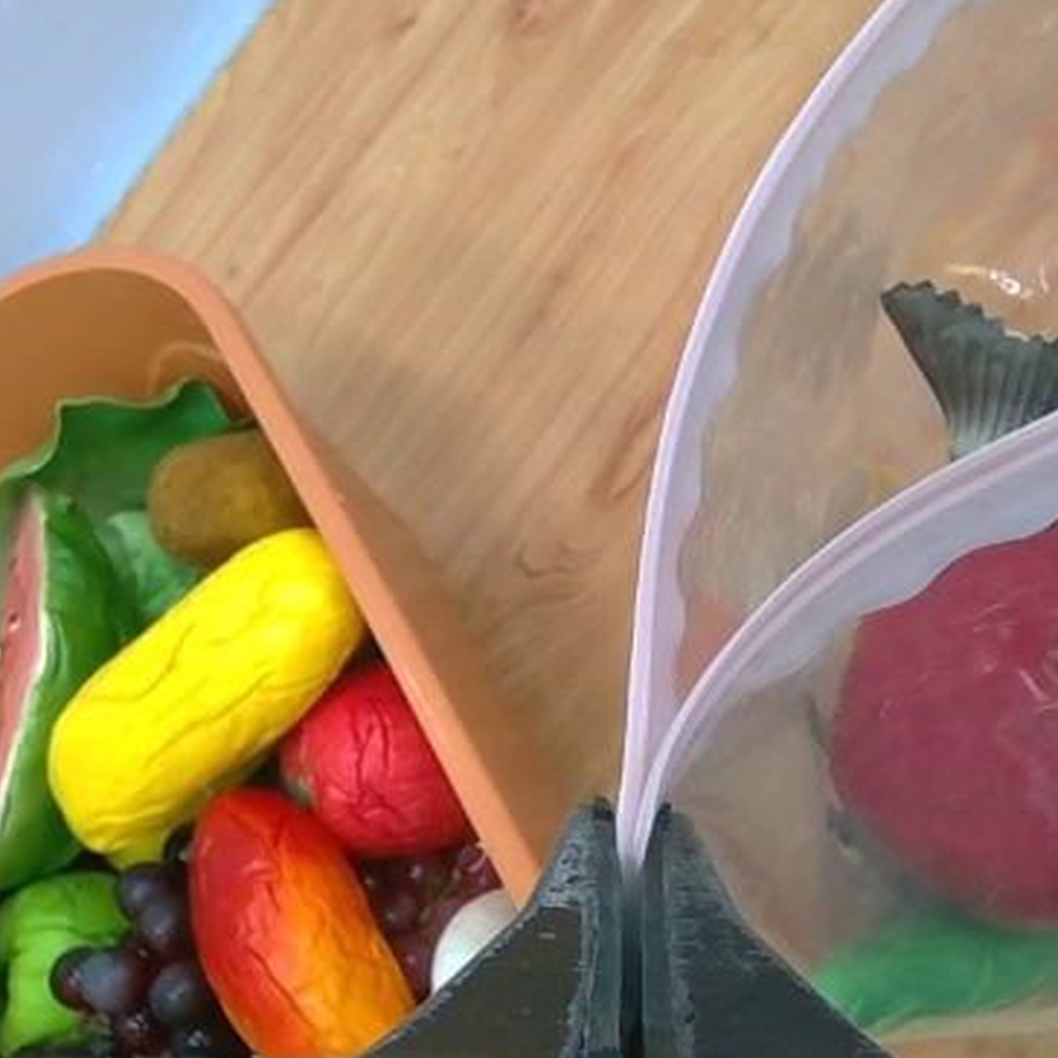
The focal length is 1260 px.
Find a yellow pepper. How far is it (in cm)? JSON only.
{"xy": [184, 710], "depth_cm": 36.5}
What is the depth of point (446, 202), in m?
0.57
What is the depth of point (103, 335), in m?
0.40
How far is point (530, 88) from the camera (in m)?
0.58
